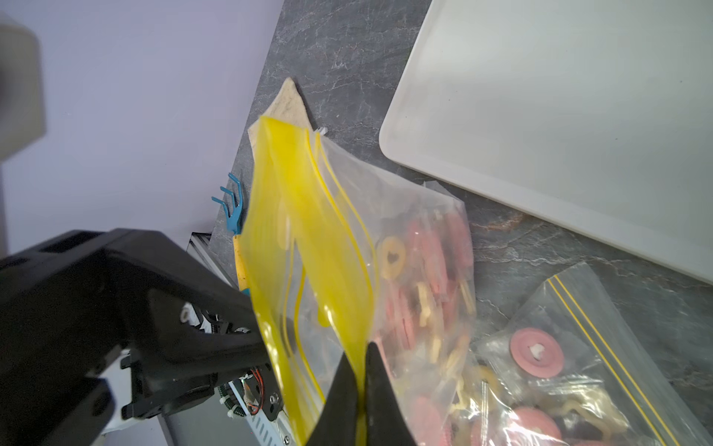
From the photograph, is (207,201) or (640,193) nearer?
(640,193)

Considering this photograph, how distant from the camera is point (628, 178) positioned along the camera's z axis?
179 mm

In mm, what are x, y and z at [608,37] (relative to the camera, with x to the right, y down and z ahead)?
(196, -131, 194)

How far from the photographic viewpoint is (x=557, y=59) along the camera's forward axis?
0.695 ft

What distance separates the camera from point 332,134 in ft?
1.185

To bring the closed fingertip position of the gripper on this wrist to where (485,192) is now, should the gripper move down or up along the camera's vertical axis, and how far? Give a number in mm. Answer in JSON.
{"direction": "up", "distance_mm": 71}

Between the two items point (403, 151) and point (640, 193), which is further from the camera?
point (403, 151)

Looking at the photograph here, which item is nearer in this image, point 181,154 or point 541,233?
point 541,233

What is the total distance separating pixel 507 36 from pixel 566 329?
244 millimetres

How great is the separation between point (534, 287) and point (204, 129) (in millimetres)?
575

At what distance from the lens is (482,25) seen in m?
0.250

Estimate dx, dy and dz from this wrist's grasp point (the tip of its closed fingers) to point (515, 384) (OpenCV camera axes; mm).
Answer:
(116, 64, 88)

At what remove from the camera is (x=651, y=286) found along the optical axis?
17.0cm

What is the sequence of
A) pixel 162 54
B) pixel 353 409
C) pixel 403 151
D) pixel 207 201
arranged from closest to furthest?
pixel 353 409
pixel 403 151
pixel 162 54
pixel 207 201

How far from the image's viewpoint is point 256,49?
0.500m

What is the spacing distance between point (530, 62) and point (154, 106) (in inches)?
21.92

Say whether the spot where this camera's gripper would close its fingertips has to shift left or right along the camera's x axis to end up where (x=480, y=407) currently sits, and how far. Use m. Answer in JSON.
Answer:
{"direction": "right", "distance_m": 0.094}

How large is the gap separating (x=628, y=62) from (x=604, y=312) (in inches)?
6.85

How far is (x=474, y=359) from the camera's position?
0.696 ft

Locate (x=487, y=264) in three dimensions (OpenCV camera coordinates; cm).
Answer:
(11.8, 4.1, 22.8)

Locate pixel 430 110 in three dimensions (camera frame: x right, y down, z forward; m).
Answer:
(0.079, -0.107, 0.272)

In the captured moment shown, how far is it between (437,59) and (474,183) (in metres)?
0.137

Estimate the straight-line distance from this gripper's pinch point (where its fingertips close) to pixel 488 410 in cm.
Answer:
16.2

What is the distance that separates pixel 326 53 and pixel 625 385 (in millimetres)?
468

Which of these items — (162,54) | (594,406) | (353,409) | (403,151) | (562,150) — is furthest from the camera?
(162,54)

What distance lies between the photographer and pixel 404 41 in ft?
1.015

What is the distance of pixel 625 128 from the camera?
0.600ft
